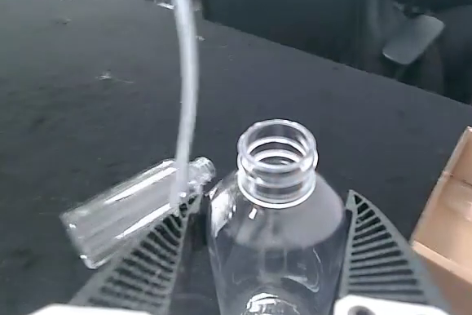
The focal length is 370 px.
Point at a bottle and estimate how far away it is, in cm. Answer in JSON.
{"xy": [275, 232], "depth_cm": 10.6}
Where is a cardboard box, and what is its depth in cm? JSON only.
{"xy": [458, 248], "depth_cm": 27.3}
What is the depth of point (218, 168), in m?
0.311
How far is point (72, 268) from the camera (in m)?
0.242
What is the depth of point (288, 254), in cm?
10.7
